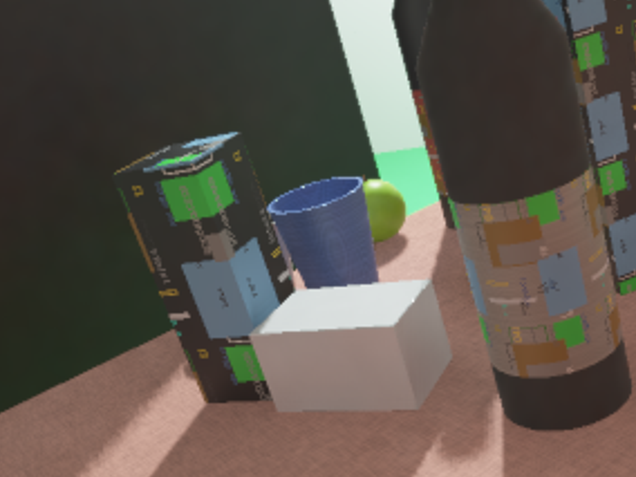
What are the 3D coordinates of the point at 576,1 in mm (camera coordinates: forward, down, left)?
(606, -167, -182)

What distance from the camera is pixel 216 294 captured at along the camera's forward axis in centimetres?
66.8

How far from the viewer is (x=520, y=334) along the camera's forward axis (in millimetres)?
511

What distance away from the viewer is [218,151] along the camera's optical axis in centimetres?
65.5

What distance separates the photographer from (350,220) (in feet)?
2.52

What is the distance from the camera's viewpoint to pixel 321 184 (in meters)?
0.83

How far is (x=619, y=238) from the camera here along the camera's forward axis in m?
0.66

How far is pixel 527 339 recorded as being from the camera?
1.672 feet

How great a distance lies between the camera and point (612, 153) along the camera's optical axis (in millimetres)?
639

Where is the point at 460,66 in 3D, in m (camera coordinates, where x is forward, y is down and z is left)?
(0.463, -0.092, -0.076)

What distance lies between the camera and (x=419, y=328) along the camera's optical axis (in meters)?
0.62

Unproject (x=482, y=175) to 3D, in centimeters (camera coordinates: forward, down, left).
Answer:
(48.2, -3.5, -9.2)
